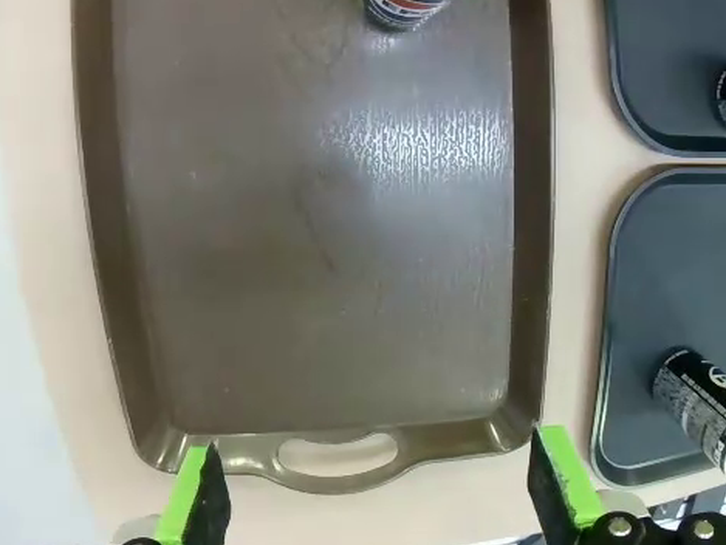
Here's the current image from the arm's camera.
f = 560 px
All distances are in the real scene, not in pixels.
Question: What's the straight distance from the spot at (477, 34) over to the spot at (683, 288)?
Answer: 9.6 inches.

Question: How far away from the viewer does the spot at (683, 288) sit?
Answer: 14.9 inches.

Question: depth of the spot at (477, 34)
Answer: 12.6 inches.

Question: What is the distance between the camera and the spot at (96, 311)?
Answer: 14.0 inches.

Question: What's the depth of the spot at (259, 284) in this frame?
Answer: 14.0 inches.

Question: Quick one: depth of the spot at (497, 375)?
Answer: 15.2 inches.

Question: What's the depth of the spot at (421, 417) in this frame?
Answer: 15.4 inches.

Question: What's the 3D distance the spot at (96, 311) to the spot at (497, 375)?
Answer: 11.3 inches.

